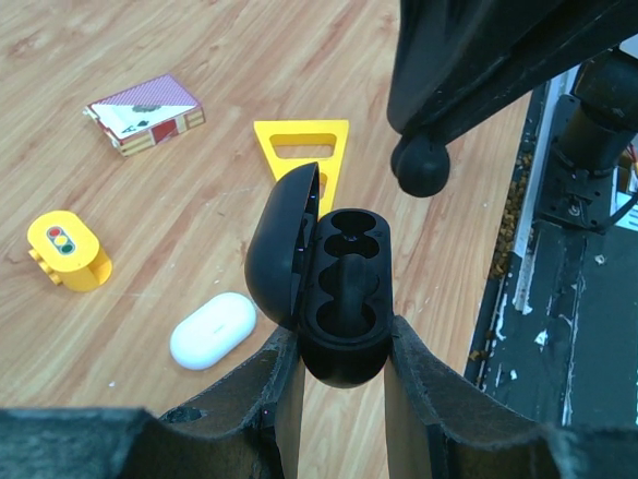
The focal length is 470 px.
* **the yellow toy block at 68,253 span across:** 1.7 inches
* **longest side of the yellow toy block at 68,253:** 2.7 inches
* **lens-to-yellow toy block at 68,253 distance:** 13.8 inches
